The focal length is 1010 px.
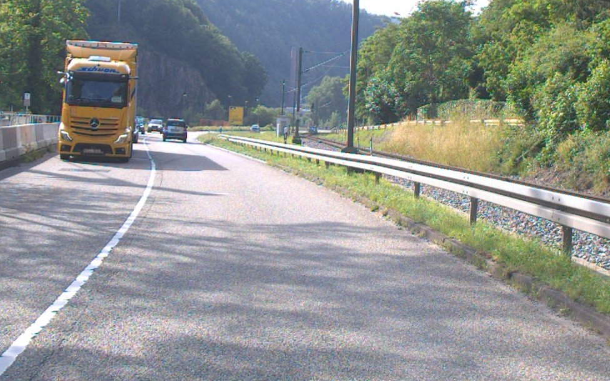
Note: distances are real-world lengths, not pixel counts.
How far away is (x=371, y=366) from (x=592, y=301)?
2.62 metres

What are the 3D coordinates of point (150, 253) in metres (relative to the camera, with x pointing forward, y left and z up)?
(11.90, 1.81, -0.70)

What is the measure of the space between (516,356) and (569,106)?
2649 centimetres

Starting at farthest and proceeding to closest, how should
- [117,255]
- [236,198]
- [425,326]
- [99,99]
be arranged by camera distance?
1. [99,99]
2. [236,198]
3. [117,255]
4. [425,326]

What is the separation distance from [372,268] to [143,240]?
358 centimetres

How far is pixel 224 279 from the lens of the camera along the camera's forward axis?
10003 mm

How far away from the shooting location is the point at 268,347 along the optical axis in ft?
22.7

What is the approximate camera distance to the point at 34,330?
7513 millimetres

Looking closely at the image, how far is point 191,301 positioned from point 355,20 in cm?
2691

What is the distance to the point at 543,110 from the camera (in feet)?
112

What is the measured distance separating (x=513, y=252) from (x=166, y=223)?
249 inches

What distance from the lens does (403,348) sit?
7064 mm

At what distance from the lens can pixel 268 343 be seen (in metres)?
7.17

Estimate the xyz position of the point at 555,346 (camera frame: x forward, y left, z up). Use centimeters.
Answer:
(726, -178, -105)

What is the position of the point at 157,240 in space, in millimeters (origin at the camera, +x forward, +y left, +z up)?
(13079, 1896, -610)

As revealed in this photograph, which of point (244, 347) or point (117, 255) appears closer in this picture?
point (244, 347)

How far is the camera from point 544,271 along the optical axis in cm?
983

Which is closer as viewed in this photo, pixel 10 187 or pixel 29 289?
pixel 29 289

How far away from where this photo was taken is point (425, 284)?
32.3 ft

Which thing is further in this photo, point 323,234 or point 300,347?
point 323,234

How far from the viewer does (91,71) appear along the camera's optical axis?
35150 mm

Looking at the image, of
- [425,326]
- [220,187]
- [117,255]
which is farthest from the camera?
[220,187]

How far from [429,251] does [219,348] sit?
6066 millimetres
